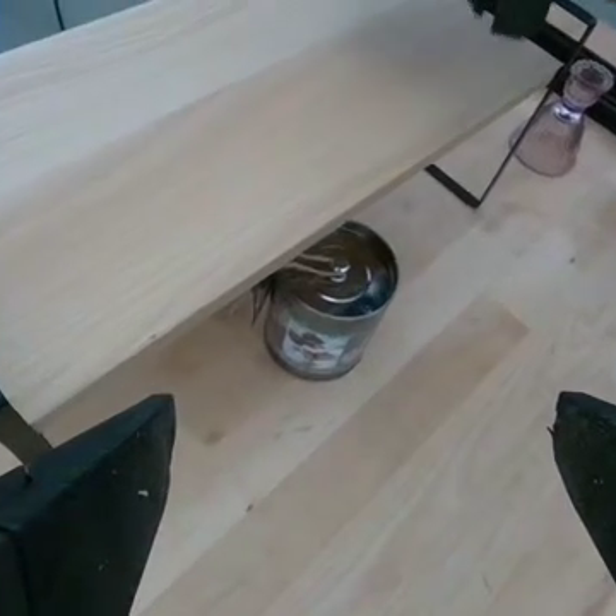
The squat silvery metal cylinder holder at pixel x=334, y=284 lies ahead of the gripper tips, along the gripper axis, by 22.2cm.
